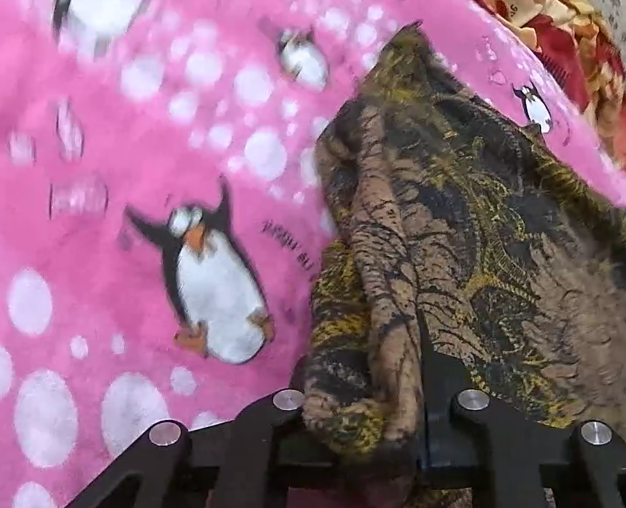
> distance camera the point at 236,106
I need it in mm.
165 millimetres
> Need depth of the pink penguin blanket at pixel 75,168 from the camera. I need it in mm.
113 millimetres
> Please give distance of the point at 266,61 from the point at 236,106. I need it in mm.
43 millimetres
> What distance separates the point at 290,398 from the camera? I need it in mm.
86 millimetres
